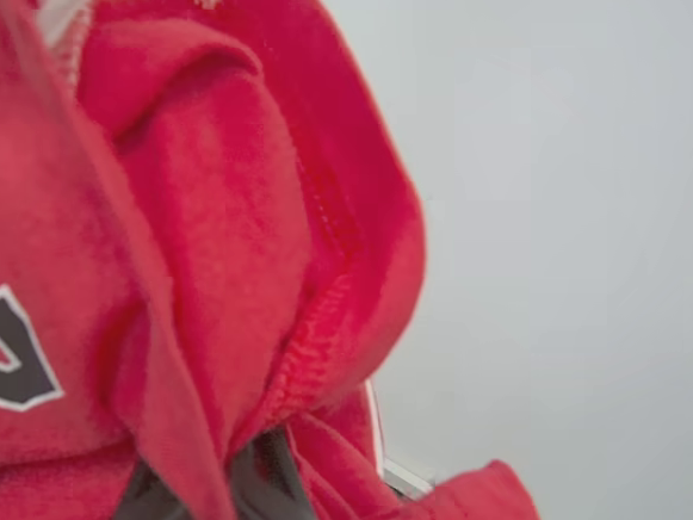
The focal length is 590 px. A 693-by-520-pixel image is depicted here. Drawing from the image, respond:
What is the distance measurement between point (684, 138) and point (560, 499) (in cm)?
34.3

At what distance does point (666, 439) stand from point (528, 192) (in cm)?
23.4

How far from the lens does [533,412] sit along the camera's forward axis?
58.0 cm

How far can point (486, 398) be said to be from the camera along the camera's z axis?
23.93 inches

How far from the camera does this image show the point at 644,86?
45.6 centimetres

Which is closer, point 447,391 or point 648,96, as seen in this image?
point 648,96

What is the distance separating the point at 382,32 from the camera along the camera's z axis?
55.7 cm

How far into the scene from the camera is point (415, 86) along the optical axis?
554 millimetres

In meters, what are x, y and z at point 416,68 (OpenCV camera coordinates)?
(0.055, -0.160, 0.549)

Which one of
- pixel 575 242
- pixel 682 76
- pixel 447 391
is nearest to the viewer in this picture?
pixel 682 76

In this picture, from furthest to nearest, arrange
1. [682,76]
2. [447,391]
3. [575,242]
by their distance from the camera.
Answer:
[447,391]
[575,242]
[682,76]

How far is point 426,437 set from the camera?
2.210ft

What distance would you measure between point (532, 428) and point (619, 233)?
205 mm

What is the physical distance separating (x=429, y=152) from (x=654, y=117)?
0.563 feet

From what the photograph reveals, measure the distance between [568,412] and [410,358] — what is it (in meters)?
0.16

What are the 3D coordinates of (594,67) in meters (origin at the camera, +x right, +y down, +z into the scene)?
(0.169, -0.131, 0.472)

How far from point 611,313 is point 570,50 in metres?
0.20

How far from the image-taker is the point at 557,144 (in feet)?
1.64

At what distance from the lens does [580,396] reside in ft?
1.80

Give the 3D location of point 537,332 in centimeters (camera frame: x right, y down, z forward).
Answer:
(16.7, 6.6, 55.6)

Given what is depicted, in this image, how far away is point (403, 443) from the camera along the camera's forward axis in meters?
0.70

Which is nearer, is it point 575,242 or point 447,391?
point 575,242
